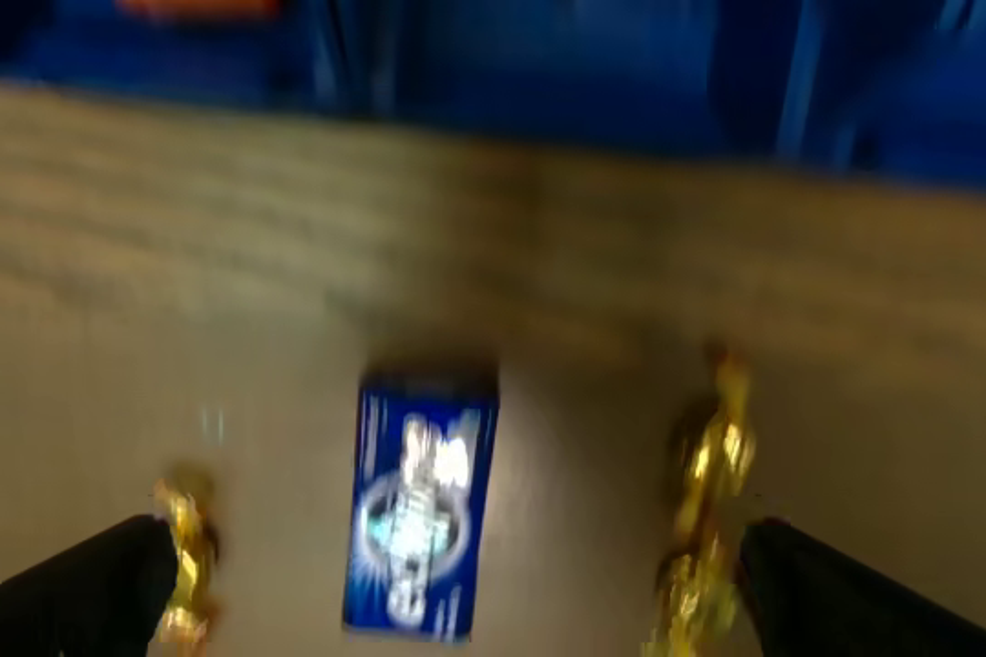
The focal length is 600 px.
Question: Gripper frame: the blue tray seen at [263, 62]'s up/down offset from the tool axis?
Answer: 6.3 centimeters up

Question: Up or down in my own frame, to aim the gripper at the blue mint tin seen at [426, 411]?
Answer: Down

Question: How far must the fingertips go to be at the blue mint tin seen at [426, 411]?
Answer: About 6.5 centimeters

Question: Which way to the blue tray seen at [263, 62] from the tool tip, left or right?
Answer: Left

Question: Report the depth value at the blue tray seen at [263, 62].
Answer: About 14.5 centimeters

